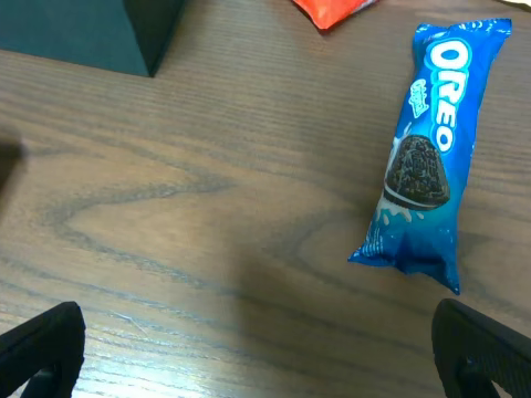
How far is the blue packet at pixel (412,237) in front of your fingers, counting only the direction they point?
8.1 centimeters.
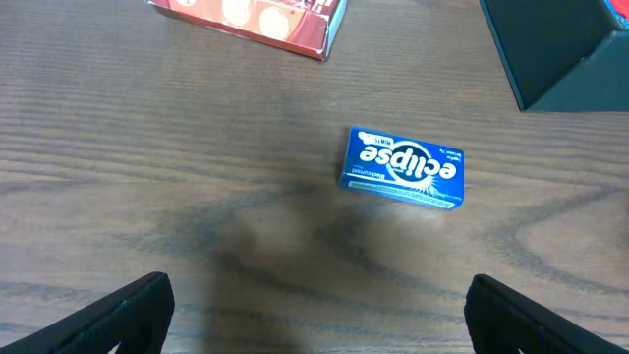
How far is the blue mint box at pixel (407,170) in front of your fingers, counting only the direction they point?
10.9 centimeters.
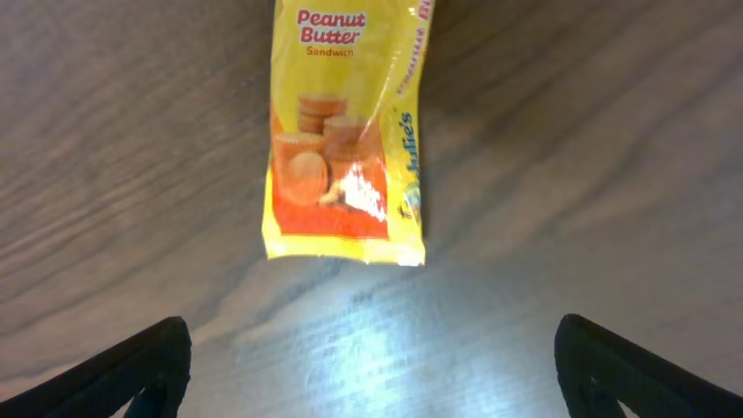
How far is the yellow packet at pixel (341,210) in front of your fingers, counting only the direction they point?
5.6 centimeters.
